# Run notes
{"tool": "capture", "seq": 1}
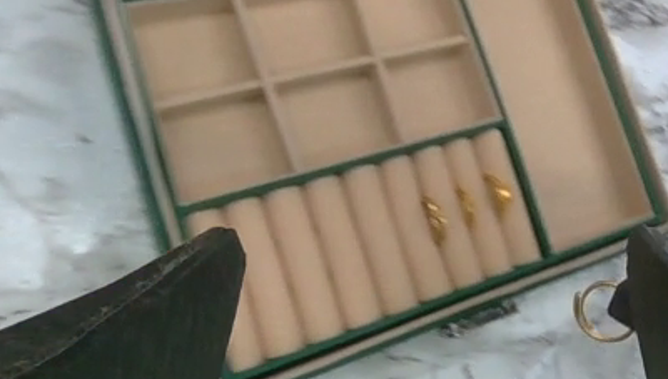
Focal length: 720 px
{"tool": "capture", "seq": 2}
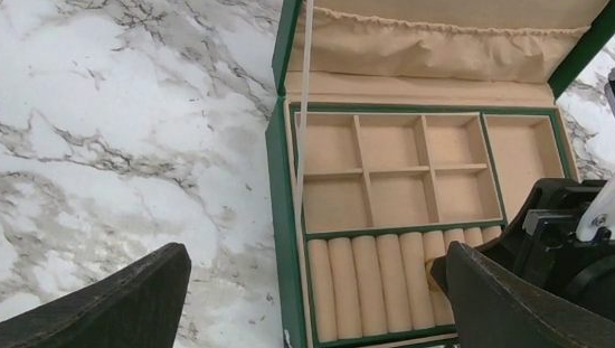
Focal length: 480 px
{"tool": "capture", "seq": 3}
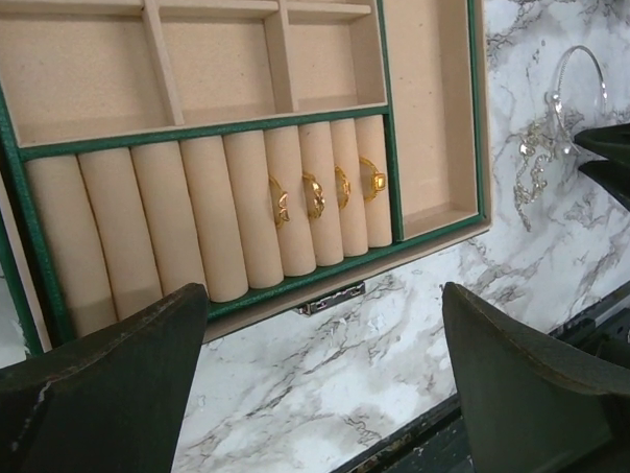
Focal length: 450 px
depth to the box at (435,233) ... 23.6cm.
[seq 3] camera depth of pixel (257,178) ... 17.6cm.
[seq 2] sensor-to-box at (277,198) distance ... 33.8cm.
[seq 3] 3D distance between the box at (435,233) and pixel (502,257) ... 17.0cm.
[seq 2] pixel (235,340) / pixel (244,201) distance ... 9.7cm.
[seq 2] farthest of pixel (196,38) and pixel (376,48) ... Pixel (196,38).
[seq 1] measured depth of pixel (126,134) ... 34.5cm.
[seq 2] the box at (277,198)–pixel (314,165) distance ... 3.5cm.
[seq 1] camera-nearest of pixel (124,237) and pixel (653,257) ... Pixel (653,257).
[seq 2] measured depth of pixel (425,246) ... 31.7cm.
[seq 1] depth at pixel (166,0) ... 30.2cm.
